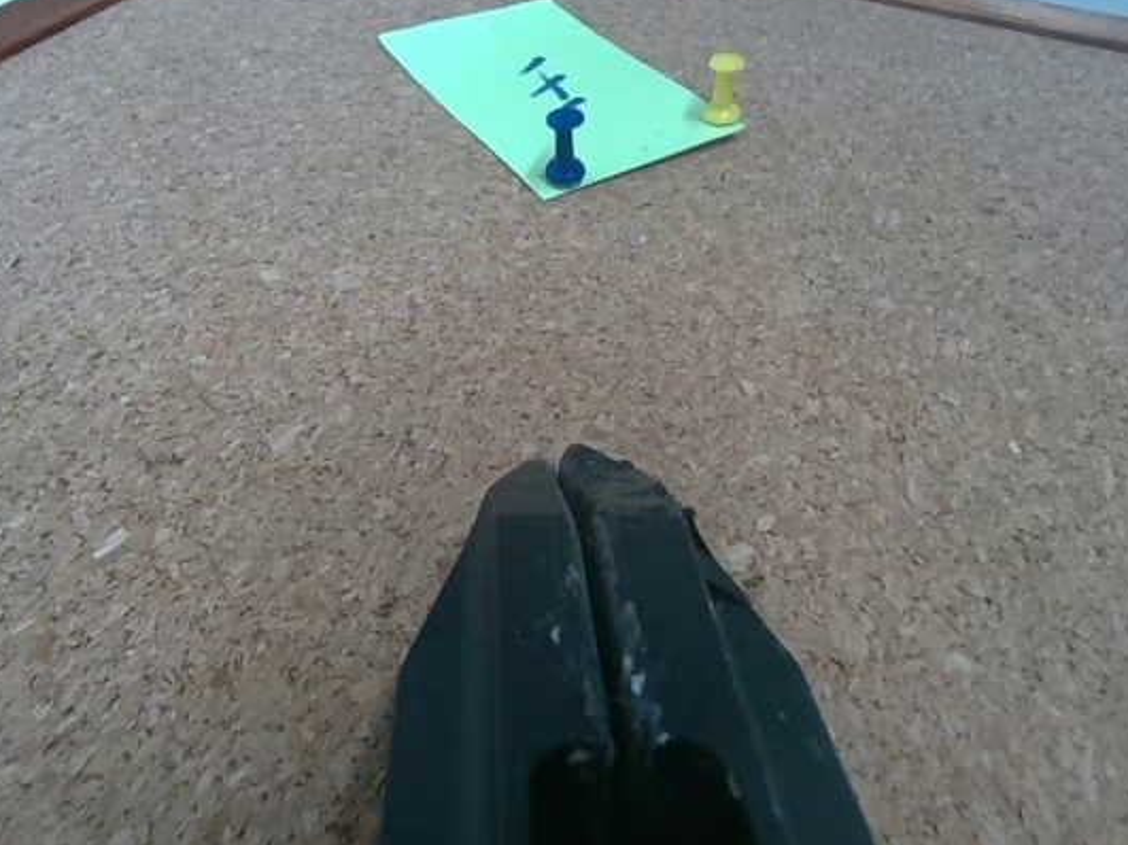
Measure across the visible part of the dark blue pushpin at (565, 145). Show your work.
Actual span ≈ 1.5 cm
Endpoints: (565, 105), (565, 185)
Apparent span = 185 − 105 = 80 px
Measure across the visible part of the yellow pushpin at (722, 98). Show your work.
Actual span ≈ 1.4 cm
Endpoints: (721, 126), (724, 54)
Apparent span = √((724 − 721)² + (126 − 54)²) = 72 px
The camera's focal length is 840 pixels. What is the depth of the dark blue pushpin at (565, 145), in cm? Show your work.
Distance = focal length × actual span / apparent span = 840 × 1.5 / 80 = 15.8 cm
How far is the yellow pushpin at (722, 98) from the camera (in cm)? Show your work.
Distance = focal length × actual span / apparent span = 840 × 1.4 / 72 = 16.3 cm
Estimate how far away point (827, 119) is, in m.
0.179
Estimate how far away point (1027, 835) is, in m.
0.083
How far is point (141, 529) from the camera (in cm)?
10.3
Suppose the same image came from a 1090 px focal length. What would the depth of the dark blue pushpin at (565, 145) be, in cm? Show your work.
Distance = focal length × actual span / apparent span = 1090 × 1.5 / 80 = 20.4 cm
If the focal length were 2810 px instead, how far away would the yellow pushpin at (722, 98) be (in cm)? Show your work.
Distance = focal length × actual span / apparent span = 2810 × 1.4 / 72 = 54.6 cm
